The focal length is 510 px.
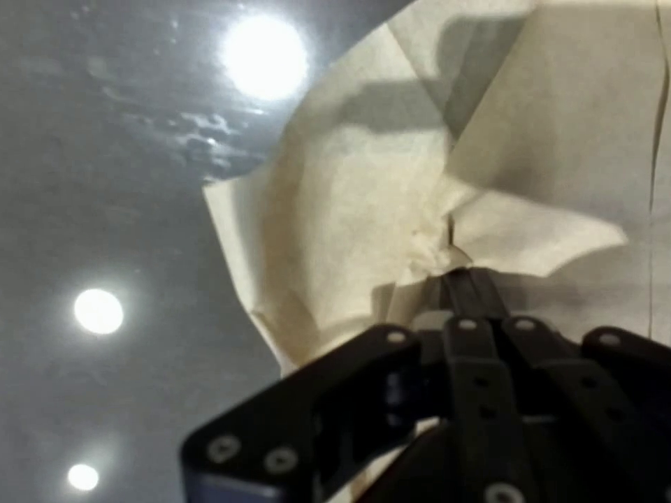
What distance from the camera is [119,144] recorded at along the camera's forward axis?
17.2cm

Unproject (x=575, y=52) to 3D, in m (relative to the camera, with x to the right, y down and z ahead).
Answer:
(0.069, -0.057, 0.142)

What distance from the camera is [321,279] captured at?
17.2 centimetres

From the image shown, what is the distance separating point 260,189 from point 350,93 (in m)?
0.042

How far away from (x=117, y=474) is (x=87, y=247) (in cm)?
9.9

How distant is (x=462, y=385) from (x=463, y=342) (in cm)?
2.4

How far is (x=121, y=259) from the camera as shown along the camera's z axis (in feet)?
0.609

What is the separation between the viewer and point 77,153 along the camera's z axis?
0.575ft

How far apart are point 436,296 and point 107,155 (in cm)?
11.7

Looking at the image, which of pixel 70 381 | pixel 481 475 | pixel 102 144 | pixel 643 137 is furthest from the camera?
pixel 70 381

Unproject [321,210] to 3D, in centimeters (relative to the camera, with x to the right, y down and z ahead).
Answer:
(-0.4, -1.3, 16.5)

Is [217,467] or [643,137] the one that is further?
[643,137]

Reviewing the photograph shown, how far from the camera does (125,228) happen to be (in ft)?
0.596

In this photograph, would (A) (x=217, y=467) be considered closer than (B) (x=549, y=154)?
Yes

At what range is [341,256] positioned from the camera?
168mm

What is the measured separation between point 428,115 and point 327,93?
3.1 centimetres

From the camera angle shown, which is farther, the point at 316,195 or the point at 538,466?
the point at 316,195

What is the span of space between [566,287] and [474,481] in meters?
0.114

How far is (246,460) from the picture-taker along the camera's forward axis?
3.34 inches

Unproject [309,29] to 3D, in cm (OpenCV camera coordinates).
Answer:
(-0.7, -6.5, 15.2)

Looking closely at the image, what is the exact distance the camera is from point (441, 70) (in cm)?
15.0

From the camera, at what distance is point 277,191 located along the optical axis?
166mm

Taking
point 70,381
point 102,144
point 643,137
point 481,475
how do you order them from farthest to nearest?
point 70,381, point 102,144, point 643,137, point 481,475
